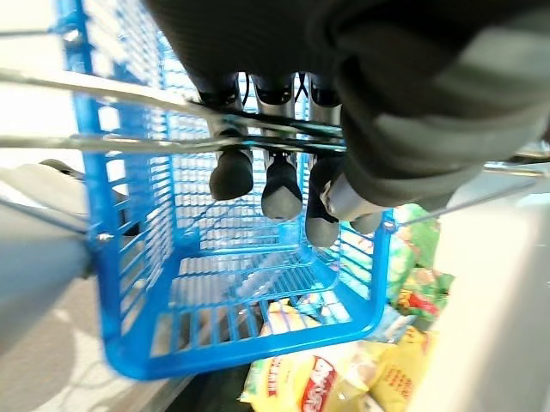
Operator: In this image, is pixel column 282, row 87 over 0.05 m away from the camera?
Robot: Yes.
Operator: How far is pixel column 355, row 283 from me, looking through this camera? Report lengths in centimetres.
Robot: It's roughly 36.4 cm from the lens.
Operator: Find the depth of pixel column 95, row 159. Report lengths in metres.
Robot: It's 0.168 m away.
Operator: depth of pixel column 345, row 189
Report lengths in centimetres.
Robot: Looks like 9.4 cm.
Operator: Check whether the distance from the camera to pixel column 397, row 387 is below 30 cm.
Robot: No.
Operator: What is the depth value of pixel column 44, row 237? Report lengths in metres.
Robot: Close to 0.167 m.
